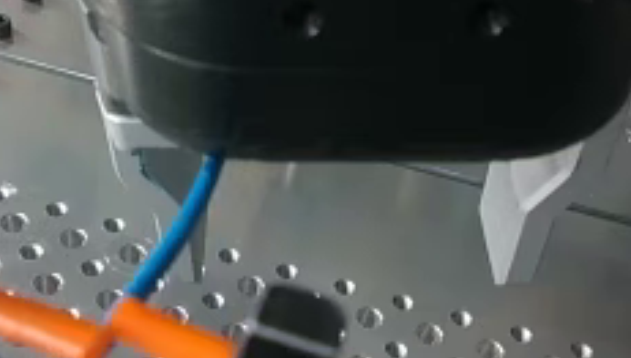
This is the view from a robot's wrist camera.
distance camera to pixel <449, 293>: 28.1 cm
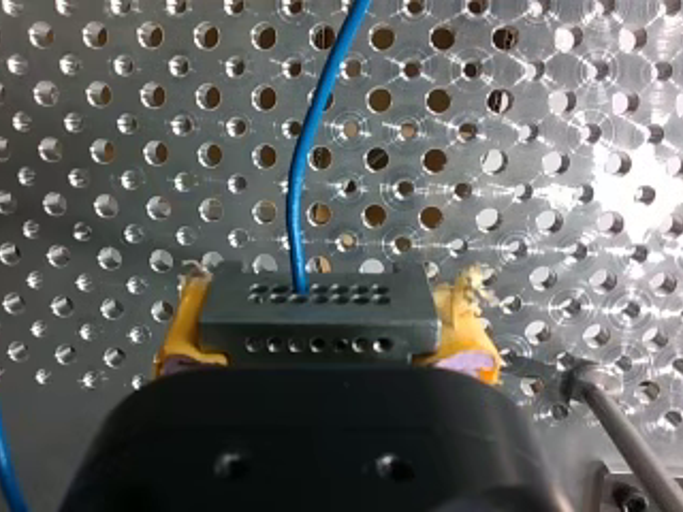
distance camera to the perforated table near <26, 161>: 23.9 cm
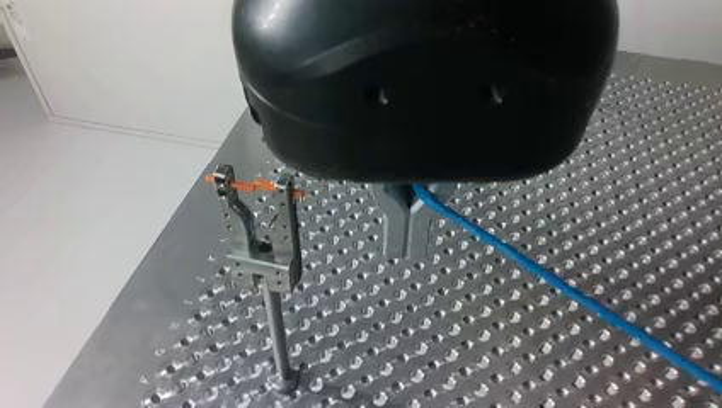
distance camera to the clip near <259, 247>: 23.7 cm
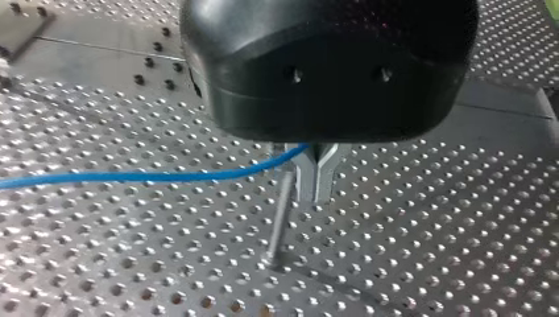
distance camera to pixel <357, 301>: 27.6 cm
